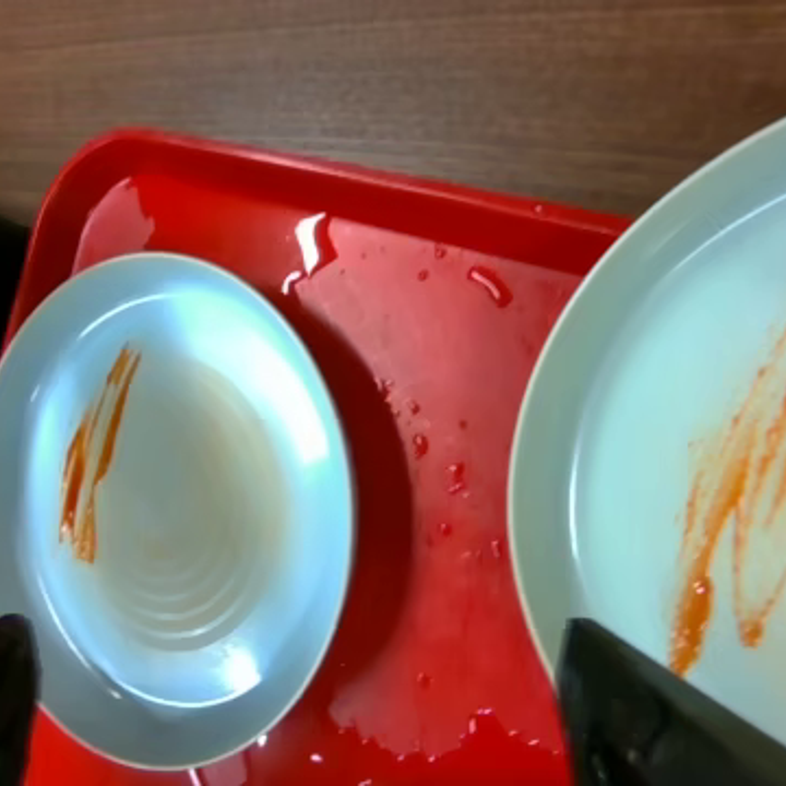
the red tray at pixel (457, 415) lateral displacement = Right: 0.048 meters.
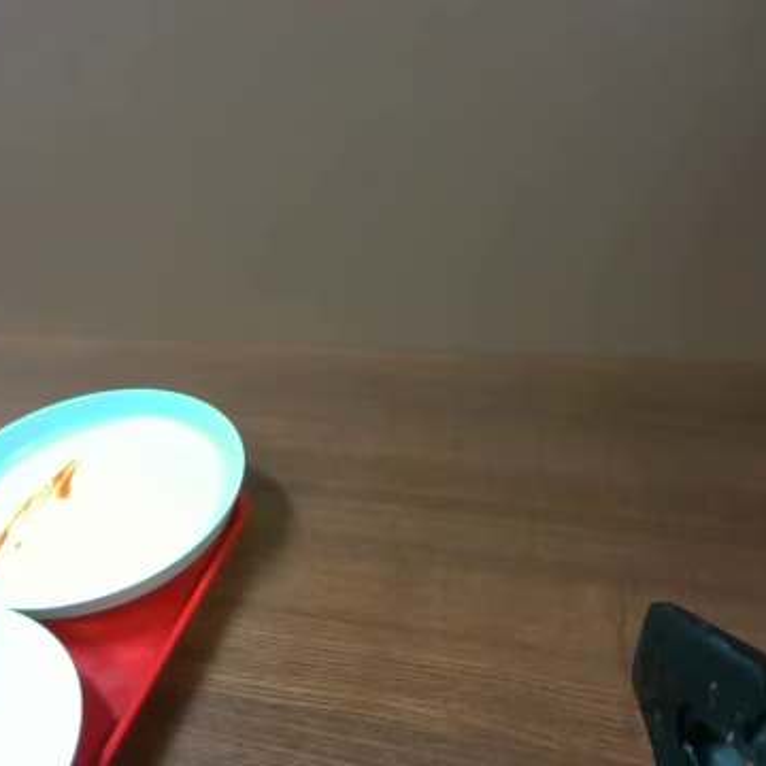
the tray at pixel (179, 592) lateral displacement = Left: 0.065 meters.
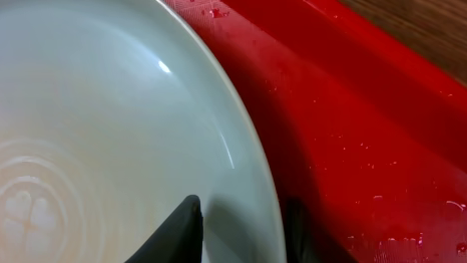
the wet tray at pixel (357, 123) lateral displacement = Right: 0.033 meters.
